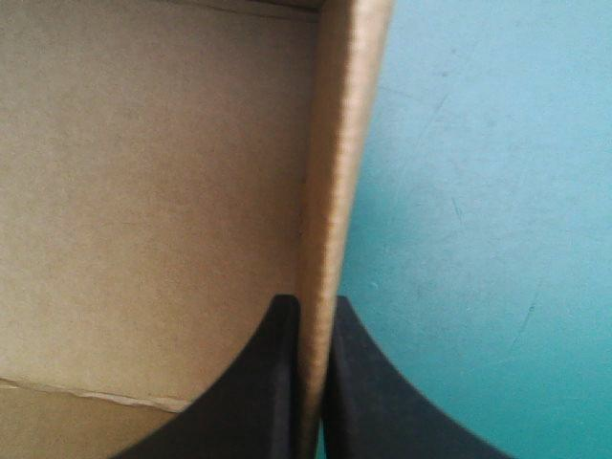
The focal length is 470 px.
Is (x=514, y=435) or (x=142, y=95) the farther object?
(x=514, y=435)

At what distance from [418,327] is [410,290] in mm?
17

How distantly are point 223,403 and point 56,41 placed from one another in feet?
0.416

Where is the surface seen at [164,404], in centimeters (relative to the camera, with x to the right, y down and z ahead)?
(-6.1, 8.5, 20.6)

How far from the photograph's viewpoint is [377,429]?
66 mm

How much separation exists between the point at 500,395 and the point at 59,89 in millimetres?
209

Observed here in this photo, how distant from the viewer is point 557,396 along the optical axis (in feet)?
0.673

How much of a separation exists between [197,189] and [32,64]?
0.064 meters

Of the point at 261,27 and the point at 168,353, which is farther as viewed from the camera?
the point at 168,353

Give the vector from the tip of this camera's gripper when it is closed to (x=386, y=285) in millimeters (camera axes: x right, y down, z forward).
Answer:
(33, 0, 75)

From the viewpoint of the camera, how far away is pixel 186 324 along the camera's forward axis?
19.2 centimetres

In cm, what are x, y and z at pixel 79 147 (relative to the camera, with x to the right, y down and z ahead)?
(-7.7, -2.0, 16.3)

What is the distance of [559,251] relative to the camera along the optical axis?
0.193 meters

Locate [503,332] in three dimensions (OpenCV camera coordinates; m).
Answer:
(0.083, 0.053, 0.200)

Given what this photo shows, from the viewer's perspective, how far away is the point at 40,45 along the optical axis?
147 millimetres

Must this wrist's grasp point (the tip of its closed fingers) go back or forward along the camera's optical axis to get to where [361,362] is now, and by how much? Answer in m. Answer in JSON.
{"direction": "back", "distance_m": 0.036}

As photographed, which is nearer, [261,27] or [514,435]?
[261,27]

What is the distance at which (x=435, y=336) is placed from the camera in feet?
0.660

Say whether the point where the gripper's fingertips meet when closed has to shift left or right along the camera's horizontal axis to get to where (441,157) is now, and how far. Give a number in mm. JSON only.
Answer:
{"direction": "right", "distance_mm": 52}

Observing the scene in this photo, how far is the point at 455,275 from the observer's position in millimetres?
196

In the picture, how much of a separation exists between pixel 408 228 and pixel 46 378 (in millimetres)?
168

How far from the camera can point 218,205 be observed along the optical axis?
16.9cm

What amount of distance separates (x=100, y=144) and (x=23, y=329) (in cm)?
9.2

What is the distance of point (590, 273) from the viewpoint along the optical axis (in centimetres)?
19.4

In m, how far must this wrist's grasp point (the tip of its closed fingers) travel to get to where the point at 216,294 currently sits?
0.073
